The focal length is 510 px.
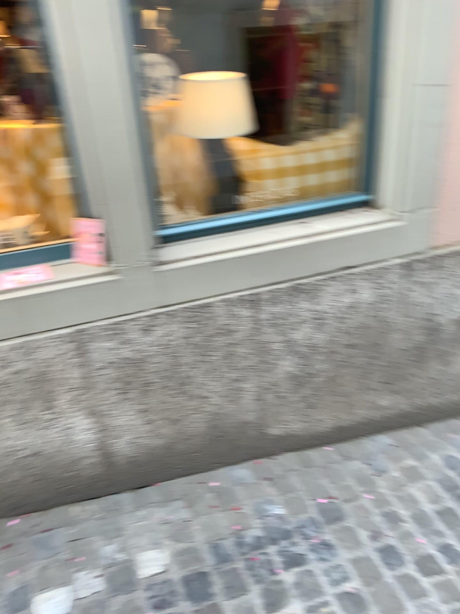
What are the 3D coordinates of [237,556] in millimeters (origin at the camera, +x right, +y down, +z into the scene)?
(28, 865, 1714)

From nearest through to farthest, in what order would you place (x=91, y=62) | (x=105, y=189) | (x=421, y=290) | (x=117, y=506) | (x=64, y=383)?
(x=91, y=62) < (x=105, y=189) < (x=64, y=383) < (x=117, y=506) < (x=421, y=290)

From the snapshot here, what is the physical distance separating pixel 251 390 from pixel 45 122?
124cm

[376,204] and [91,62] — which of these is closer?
[91,62]

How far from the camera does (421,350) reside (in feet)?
7.08

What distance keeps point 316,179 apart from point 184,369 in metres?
0.88

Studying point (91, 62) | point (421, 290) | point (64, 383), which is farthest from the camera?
point (421, 290)

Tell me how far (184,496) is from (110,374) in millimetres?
581

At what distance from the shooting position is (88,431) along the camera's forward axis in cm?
182

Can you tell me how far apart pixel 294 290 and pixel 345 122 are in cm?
72

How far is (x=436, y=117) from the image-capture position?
1723 mm

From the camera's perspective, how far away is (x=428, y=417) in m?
2.35

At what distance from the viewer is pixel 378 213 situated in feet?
6.35

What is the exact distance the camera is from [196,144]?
2.03 m

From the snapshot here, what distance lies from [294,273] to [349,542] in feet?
3.15

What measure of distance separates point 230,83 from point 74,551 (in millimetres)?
1667

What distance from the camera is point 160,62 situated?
7.02ft

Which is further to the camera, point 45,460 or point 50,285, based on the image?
point 45,460

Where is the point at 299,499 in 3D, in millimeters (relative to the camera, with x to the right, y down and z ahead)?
(270, 759, 1940)

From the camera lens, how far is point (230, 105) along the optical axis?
1.73m

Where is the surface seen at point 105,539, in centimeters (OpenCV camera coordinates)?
(-43, 83, 176)

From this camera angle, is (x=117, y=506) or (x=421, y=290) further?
(x=421, y=290)

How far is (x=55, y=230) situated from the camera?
1.88m
